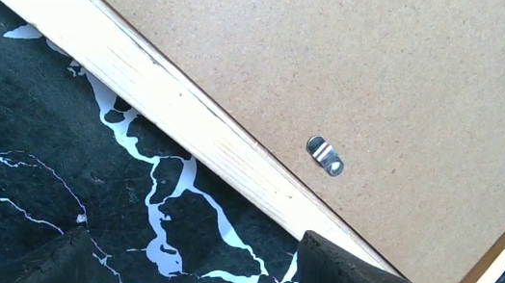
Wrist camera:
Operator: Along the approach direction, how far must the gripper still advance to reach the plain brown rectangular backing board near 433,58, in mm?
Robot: 66 millimetres
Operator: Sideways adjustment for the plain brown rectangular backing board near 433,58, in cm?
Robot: Right by 9.8 centimetres
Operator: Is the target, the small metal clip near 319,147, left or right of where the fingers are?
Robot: Right
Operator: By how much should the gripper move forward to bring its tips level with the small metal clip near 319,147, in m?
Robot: 0.034 metres
